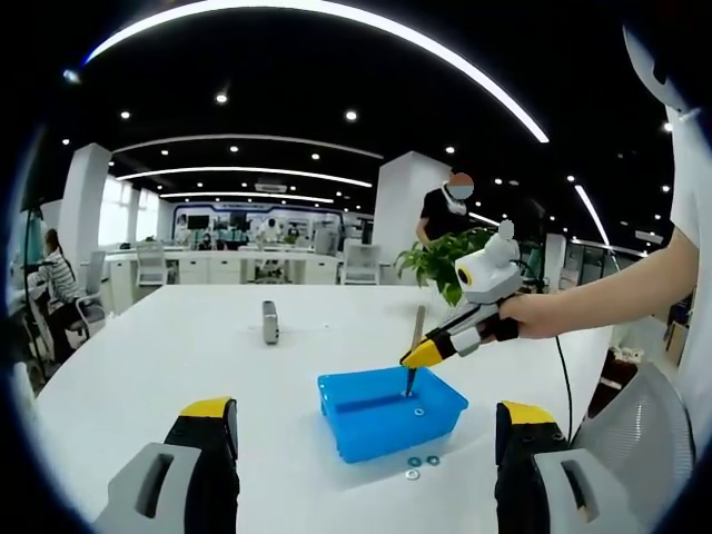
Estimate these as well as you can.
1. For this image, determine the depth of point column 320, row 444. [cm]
22.9
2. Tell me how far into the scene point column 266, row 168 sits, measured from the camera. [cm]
415.8
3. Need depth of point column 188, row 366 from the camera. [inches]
12.3
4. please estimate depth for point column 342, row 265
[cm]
304.9
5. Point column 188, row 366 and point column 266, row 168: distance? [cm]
506.8
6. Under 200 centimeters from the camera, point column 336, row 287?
Yes
